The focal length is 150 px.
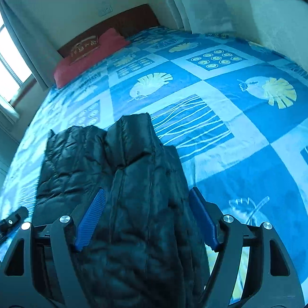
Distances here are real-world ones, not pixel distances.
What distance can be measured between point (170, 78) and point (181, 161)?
274mm

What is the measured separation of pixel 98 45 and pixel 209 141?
4.545ft

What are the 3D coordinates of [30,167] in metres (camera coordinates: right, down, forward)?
(-0.489, 0.056, 0.422)

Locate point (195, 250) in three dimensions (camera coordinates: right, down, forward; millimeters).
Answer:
(48, 107, 132)

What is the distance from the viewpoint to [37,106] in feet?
4.908

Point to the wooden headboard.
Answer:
(109, 23)

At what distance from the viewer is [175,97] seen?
315mm

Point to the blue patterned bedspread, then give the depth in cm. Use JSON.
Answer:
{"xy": [254, 114], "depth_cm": 20.9}

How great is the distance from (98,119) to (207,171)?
33.4 cm

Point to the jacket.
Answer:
(123, 180)

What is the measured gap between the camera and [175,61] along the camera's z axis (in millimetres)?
444

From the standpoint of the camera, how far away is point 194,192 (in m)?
0.099

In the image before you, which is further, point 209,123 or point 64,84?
point 64,84

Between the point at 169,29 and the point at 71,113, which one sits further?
the point at 169,29

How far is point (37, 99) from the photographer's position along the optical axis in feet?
4.682

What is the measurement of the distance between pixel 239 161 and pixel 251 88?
186 millimetres

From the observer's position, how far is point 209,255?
13.6 cm

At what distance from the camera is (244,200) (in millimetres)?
154

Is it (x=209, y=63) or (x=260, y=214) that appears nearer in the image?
(x=260, y=214)

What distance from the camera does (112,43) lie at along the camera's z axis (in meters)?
1.002
